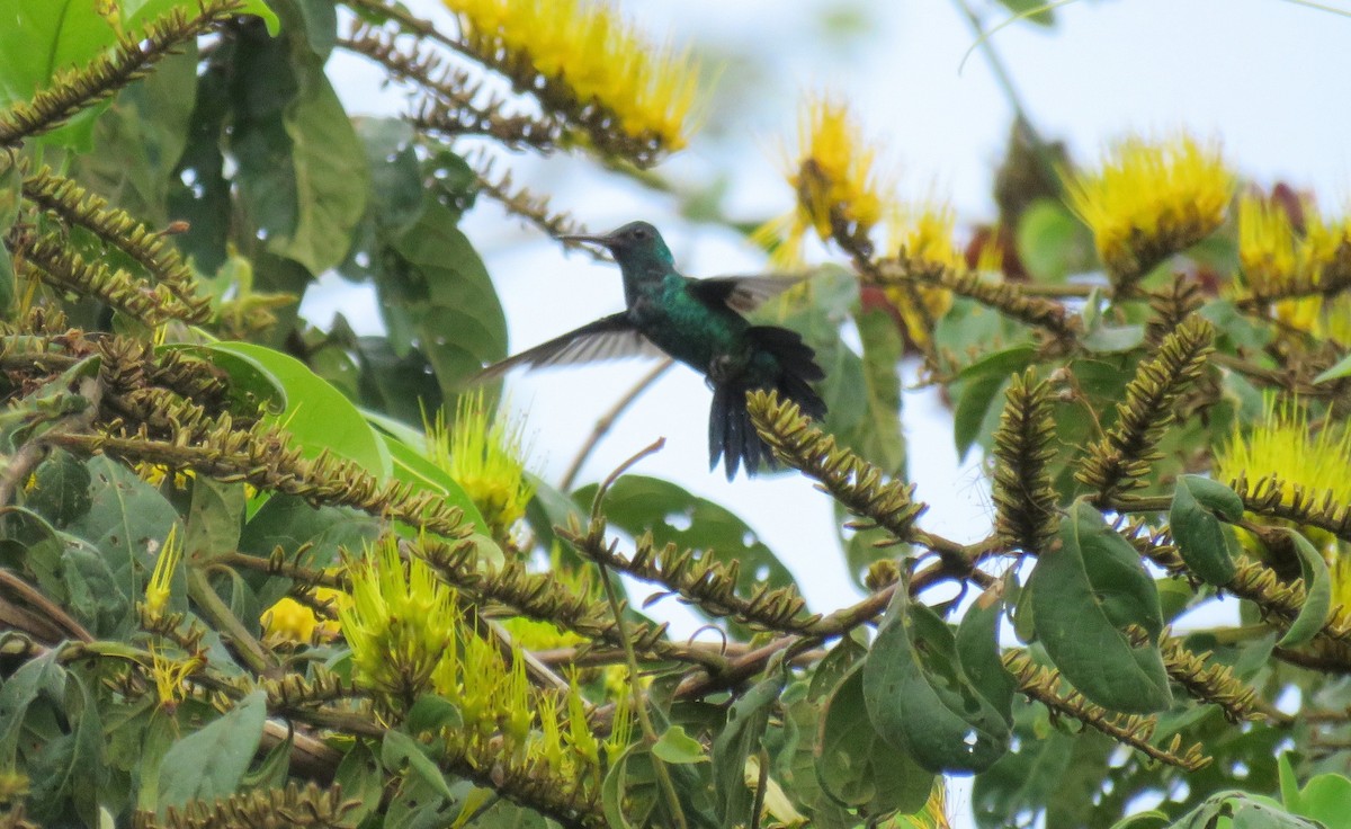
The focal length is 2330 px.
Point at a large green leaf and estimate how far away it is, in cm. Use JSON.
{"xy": [295, 150], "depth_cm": 67.1}
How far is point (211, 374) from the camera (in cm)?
51.1
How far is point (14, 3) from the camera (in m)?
0.55
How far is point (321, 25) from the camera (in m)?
0.65
